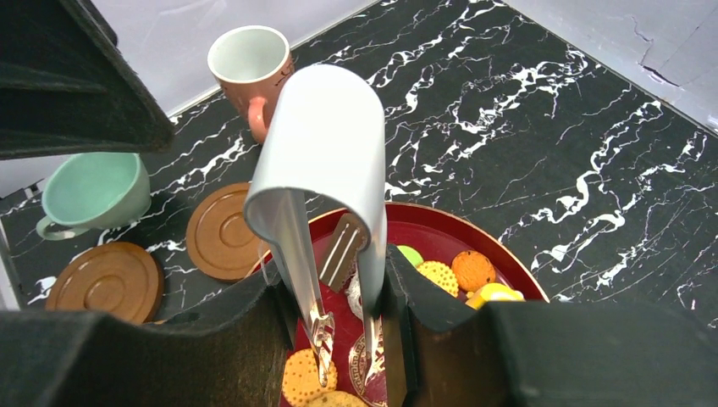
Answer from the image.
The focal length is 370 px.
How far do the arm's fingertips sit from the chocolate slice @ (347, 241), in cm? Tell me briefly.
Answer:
It's 19.1 centimeters.
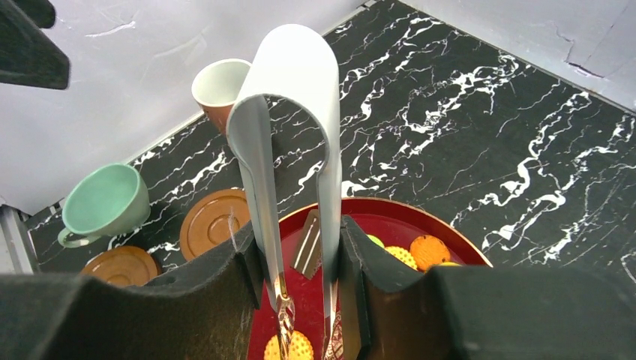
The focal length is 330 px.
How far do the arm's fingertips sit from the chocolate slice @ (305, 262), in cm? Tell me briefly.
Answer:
It's 21.6 centimeters.
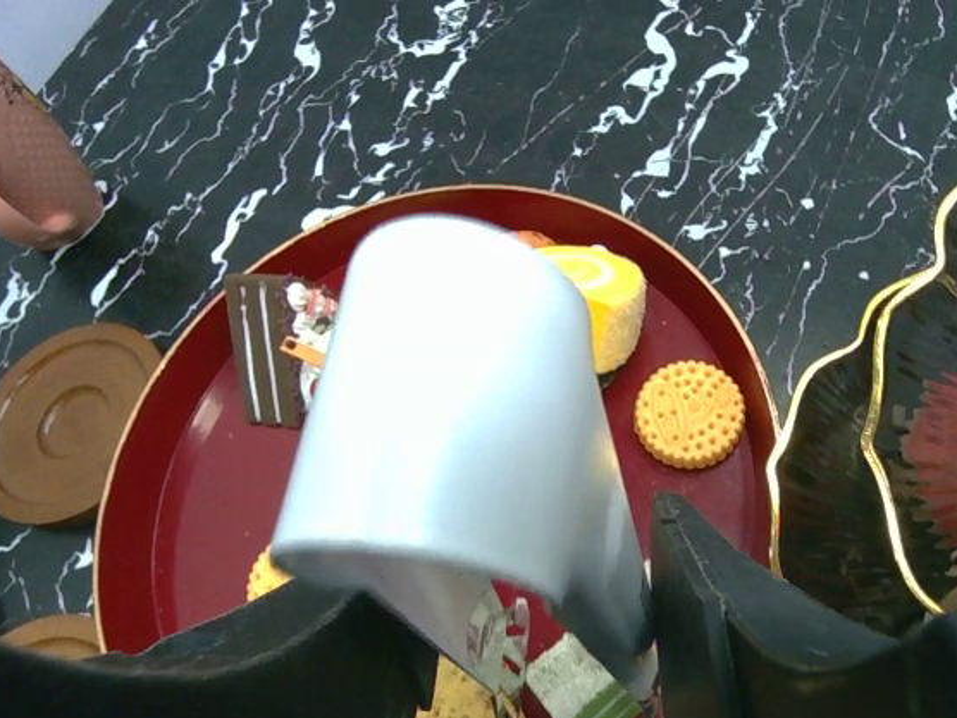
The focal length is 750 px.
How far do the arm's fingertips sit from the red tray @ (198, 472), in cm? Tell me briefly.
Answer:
It's 27.8 centimeters.
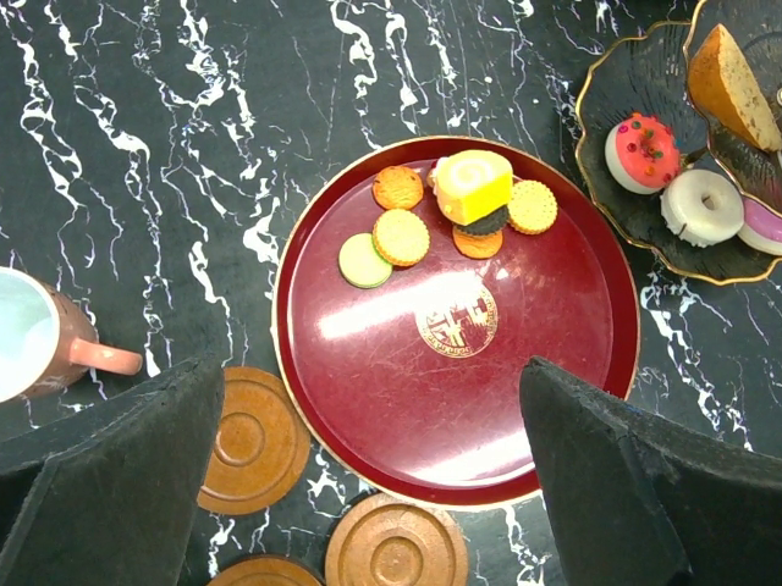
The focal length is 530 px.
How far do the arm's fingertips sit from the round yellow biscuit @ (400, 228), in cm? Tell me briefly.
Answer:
It's 29.4 centimeters.
